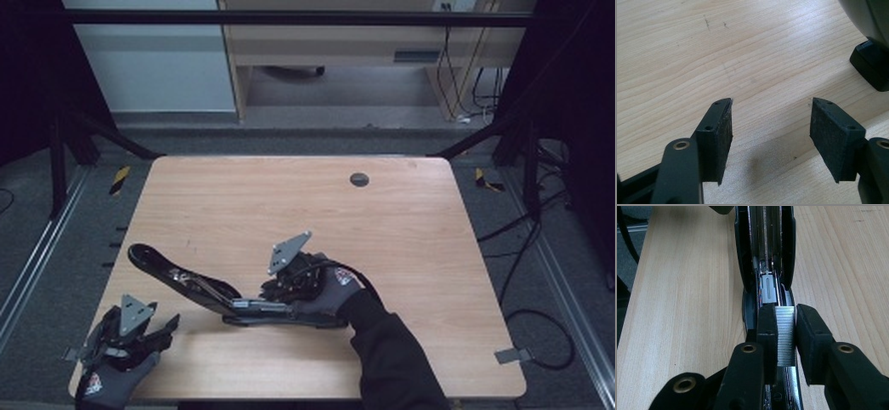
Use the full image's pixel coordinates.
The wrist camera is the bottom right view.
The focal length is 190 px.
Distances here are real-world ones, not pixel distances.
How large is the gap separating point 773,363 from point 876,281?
0.629 feet

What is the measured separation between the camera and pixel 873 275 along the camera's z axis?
0.206 m

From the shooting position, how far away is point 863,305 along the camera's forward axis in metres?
0.190

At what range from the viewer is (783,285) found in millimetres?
169

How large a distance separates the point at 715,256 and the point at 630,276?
3.461 ft

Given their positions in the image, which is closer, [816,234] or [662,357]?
[662,357]

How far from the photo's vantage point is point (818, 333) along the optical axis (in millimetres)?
73

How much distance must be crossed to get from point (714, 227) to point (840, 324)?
20.8 centimetres

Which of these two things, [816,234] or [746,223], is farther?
[816,234]

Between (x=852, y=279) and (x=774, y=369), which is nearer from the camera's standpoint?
(x=774, y=369)

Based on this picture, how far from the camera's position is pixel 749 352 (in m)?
0.068

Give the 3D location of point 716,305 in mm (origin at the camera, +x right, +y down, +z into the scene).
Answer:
(-40, -3, 206)

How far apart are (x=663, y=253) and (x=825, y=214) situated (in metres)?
0.229

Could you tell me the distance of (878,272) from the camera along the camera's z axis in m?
0.207

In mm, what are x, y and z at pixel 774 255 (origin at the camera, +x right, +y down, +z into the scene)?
(20, -49, 171)

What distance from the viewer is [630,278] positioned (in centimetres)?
106.9

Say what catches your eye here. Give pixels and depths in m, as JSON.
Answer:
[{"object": "open stapler", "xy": [767, 257], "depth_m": 0.170}, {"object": "small grey pusher", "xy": [768, 289], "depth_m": 0.160}]

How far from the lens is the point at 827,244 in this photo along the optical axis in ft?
0.762
